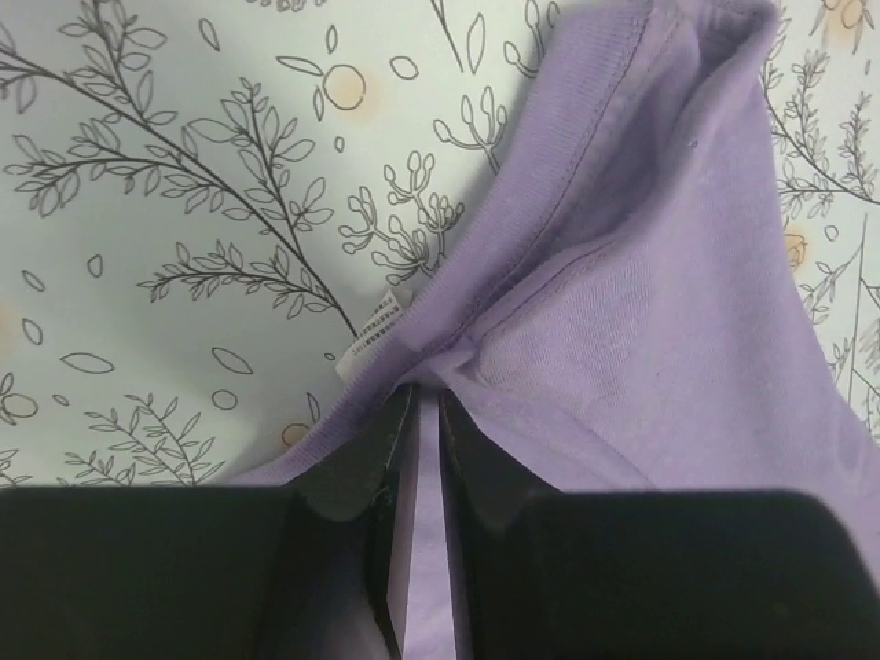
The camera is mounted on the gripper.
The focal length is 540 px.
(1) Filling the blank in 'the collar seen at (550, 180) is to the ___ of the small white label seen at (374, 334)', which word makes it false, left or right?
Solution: Left.
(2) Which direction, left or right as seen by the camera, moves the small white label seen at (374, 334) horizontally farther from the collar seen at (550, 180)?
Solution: Left.
